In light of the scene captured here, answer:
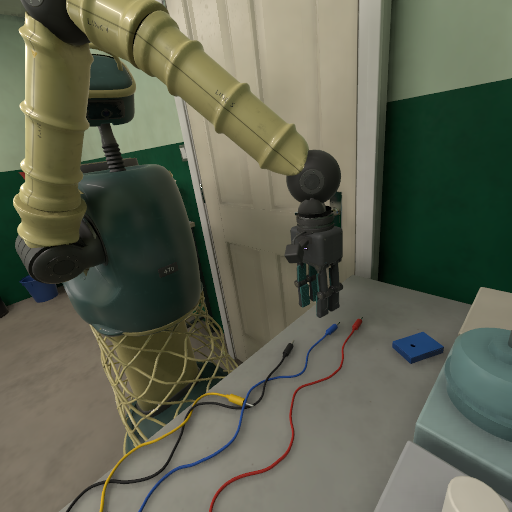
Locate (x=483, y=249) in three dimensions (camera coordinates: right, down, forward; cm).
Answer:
(58.5, -1.7, 69.9)

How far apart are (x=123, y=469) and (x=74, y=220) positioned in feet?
1.644

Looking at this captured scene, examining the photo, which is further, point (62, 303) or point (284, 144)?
point (62, 303)

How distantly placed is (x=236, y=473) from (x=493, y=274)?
763 mm

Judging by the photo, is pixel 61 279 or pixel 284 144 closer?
pixel 284 144

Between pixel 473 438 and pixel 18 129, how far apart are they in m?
3.786

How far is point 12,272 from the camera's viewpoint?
285.0 cm

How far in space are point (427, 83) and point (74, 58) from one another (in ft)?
2.478

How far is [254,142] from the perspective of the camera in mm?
410

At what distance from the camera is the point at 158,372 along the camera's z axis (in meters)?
1.140

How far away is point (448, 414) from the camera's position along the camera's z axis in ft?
0.997

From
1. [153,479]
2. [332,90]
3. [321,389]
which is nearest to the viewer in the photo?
[153,479]

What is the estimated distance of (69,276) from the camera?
69.1cm

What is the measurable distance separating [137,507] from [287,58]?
1.021 meters

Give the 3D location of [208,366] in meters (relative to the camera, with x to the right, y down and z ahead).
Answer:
(-0.245, 0.570, 1.402)

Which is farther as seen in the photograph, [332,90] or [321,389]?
[332,90]

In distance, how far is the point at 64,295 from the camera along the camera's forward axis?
9.616ft

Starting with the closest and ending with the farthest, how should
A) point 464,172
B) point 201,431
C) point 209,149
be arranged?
point 201,431 < point 464,172 < point 209,149

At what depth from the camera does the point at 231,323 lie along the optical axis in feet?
5.283

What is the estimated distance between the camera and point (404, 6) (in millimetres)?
640

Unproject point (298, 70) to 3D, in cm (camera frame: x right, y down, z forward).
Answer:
(12.1, -52.8, 77.4)

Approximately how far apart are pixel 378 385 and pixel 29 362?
8.008ft

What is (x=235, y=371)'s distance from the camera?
1.748 ft
